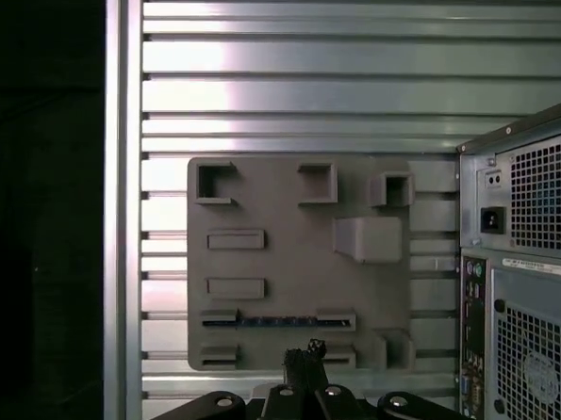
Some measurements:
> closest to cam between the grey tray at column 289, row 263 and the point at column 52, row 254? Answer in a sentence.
It looks like the grey tray at column 289, row 263 is nearer.
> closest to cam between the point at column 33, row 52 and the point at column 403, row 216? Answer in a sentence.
It looks like the point at column 403, row 216 is nearer.
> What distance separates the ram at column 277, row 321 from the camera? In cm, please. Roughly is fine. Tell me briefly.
About 35cm from the camera.
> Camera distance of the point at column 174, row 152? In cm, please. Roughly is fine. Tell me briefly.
About 37cm.
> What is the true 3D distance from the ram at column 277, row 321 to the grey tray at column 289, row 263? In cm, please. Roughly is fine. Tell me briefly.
Just about 6cm.
